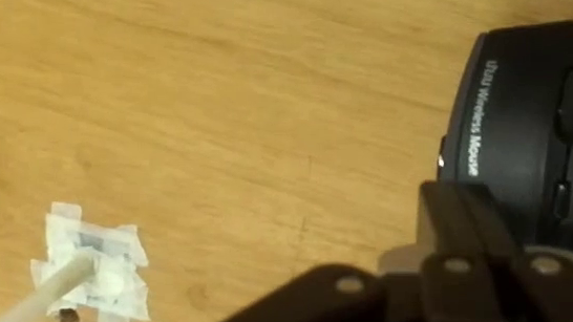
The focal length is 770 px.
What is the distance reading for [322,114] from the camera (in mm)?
237

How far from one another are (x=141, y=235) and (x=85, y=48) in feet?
0.221

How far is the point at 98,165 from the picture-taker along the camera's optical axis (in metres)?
0.272

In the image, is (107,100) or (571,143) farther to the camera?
(107,100)

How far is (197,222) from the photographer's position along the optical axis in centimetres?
26.3

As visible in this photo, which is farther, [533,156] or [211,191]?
[211,191]

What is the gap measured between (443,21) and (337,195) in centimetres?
6.3

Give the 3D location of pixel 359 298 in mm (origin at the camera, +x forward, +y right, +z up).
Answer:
(117, 11, -21)

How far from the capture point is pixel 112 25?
0.844ft

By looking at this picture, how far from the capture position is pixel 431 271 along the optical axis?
0.413 feet

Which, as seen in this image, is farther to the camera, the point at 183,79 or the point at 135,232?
the point at 135,232

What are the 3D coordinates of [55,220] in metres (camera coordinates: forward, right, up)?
(0.284, -0.084, -0.022)

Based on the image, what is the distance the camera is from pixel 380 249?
0.240m

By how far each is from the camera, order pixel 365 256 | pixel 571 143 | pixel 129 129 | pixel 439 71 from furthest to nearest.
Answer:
pixel 129 129 > pixel 365 256 > pixel 439 71 > pixel 571 143

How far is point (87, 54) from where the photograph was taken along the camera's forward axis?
0.864ft

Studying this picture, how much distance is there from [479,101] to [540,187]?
0.086 ft

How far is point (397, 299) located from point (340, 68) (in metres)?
0.117

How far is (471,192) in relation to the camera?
16.0cm

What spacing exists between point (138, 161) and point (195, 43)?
4.7 cm

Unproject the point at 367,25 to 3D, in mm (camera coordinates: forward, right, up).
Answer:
(226, 24, 40)

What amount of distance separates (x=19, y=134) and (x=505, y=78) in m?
0.177

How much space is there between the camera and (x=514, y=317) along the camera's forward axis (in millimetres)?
120

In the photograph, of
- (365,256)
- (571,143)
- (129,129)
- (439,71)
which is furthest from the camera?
(129,129)
